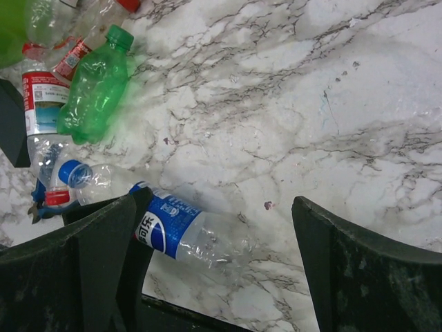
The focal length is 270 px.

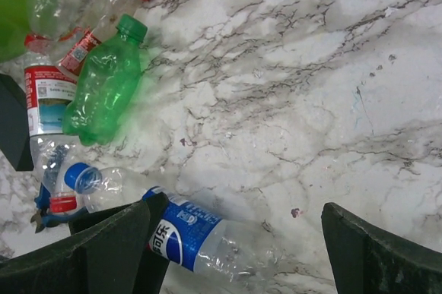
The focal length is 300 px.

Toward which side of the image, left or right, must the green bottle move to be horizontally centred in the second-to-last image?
Right
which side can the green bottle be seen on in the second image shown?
Left
